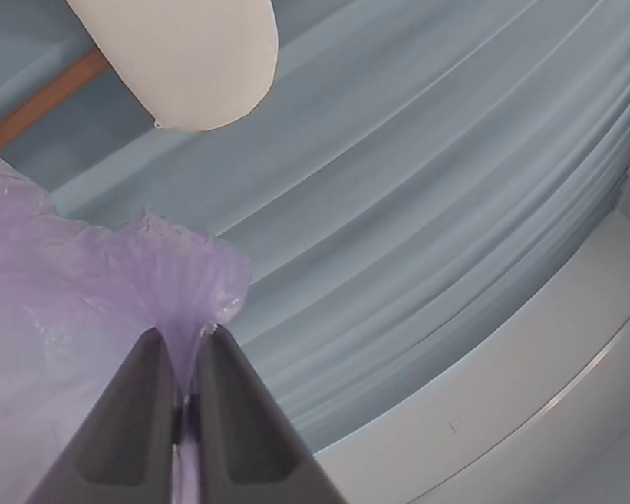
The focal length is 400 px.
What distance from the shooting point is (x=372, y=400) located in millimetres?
2246

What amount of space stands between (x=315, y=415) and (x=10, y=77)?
1.88 m

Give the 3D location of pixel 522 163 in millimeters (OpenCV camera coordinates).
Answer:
(588, -207, 1102)

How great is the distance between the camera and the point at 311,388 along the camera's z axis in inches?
61.70

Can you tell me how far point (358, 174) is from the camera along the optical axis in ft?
2.43

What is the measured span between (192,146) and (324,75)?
230 mm

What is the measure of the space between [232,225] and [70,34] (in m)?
0.37

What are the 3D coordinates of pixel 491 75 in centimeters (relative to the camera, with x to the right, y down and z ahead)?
(36.6, -31.6, 74.5)

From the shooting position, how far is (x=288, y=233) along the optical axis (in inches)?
29.48

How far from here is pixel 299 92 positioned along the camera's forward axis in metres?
0.57

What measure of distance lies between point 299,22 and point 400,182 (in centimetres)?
40.3

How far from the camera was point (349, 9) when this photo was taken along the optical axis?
0.44 metres

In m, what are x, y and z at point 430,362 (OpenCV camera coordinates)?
(0.618, 0.592, 2.250)

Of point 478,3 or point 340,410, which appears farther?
point 340,410

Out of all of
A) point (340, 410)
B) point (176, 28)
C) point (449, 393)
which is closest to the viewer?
point (176, 28)

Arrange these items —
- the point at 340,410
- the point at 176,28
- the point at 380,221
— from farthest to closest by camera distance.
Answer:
the point at 340,410, the point at 380,221, the point at 176,28

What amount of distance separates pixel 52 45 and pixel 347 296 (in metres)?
0.92

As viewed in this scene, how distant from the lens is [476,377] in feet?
8.82

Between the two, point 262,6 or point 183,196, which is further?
point 183,196

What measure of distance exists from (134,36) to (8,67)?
0.570 ft

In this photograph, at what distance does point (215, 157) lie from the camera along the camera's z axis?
1.885ft

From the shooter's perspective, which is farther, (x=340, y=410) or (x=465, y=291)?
(x=340, y=410)

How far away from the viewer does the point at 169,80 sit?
12.11 inches
